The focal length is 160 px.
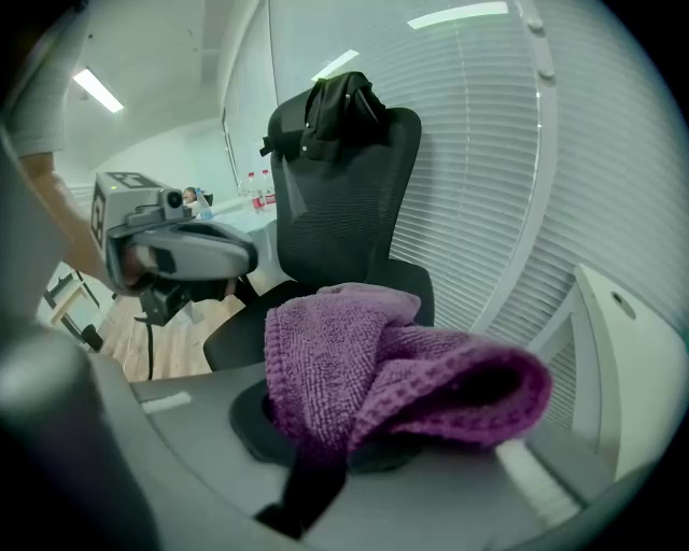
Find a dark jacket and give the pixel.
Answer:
(342, 102)

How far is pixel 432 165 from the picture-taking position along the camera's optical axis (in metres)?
0.345

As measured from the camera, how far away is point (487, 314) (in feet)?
1.227

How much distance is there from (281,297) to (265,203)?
573mm

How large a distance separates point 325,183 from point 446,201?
341 millimetres

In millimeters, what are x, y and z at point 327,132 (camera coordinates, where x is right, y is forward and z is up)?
(-31, 332, 339)

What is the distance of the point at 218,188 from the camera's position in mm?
2843

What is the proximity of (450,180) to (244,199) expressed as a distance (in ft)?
3.188

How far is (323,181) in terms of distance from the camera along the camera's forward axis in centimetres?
45.4

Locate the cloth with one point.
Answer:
[377,367]

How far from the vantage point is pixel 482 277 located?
13.94 inches

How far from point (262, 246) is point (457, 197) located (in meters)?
0.702

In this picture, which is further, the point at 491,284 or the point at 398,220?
the point at 398,220

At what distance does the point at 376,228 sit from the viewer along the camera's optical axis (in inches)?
16.19

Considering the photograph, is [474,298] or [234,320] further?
[234,320]

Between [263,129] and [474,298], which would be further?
[263,129]

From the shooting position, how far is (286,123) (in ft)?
1.261

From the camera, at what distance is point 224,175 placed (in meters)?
2.811

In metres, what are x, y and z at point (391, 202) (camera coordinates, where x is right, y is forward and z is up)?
(0.125, 0.373, 0.164)
